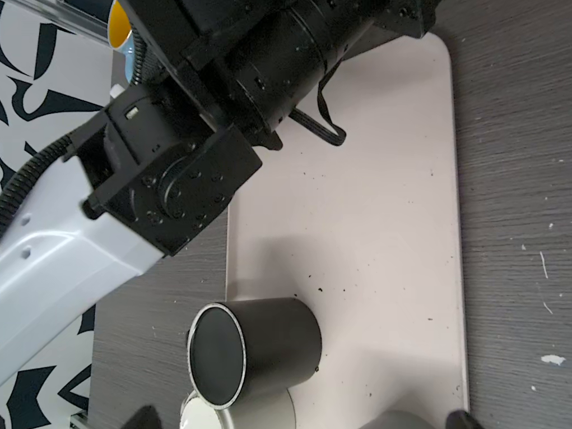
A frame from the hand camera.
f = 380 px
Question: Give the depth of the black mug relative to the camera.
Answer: 0.304 m

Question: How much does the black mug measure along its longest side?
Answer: 0.121 m

